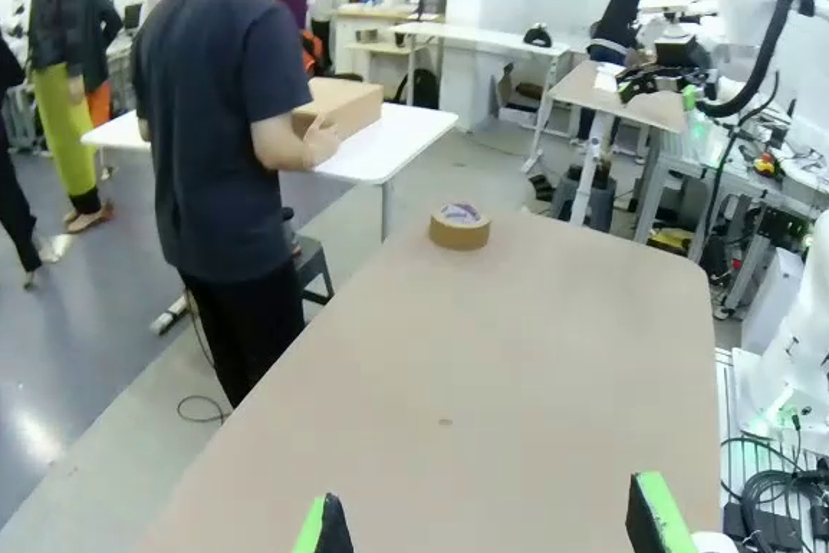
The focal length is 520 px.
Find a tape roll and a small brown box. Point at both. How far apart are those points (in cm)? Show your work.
Tape roll: at (460, 227), depth: about 88.0 cm
Small brown box: at (352, 105), depth: about 130.3 cm
Gap across the image: about 53.4 cm
Depth gap = 130.3 - 88.0 = 42.3 cm
Total distance = sqrt(gap across the image^2 + depth gap^2) = sqrt(53.4^2 + 42.3^2) = 68.1 cm
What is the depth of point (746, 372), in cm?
92.6
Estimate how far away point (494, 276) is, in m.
0.860
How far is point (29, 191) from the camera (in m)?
2.813
